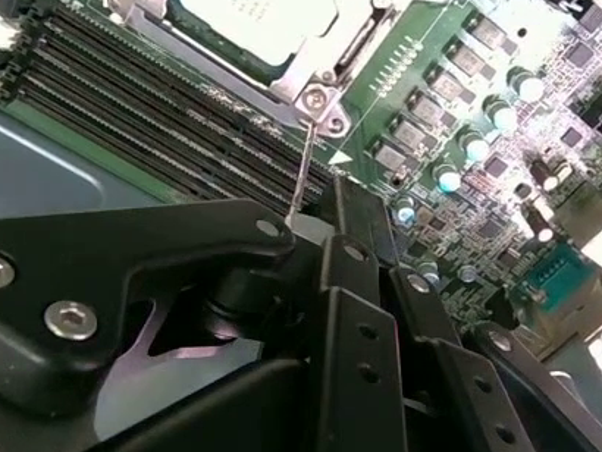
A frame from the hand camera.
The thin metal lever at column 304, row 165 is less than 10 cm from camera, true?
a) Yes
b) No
b
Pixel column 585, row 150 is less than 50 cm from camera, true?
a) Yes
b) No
a
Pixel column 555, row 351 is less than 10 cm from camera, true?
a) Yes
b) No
b
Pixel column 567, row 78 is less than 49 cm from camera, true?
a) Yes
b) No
a
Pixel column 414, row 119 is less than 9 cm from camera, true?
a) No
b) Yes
a
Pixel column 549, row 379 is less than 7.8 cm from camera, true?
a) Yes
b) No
b
